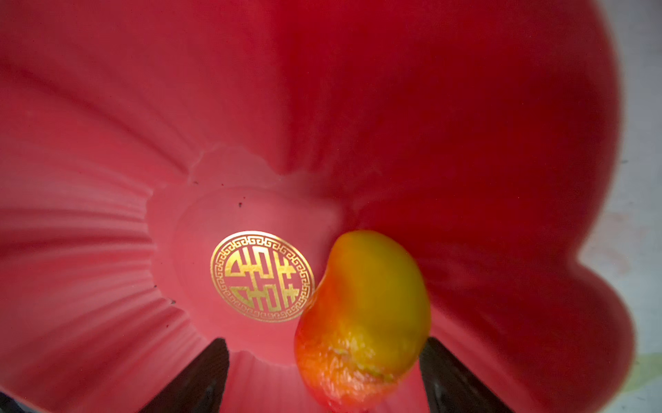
The straight-line distance between the gripper tips and the green-red mango at <361, 304> is 3 centimetres.
